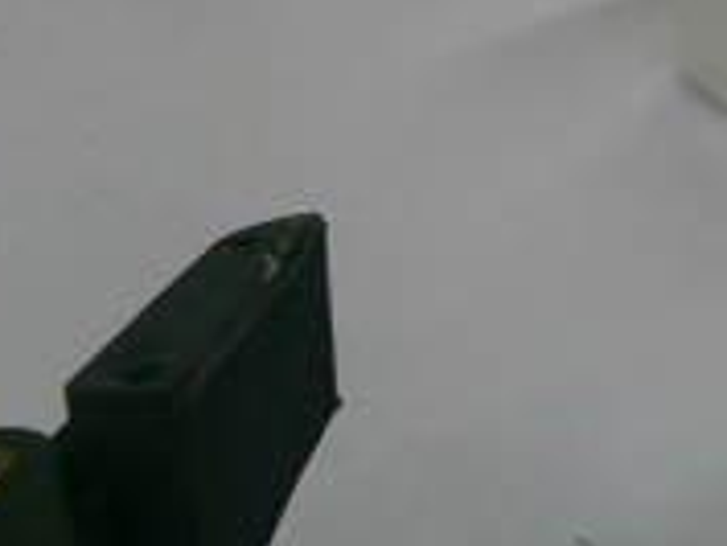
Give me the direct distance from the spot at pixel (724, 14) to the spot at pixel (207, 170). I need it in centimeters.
16cm
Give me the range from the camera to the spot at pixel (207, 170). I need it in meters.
0.29m
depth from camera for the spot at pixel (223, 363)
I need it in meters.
0.08m
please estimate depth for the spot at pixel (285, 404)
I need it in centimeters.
9cm
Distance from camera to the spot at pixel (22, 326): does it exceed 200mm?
Yes
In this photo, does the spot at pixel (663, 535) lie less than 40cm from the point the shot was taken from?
Yes
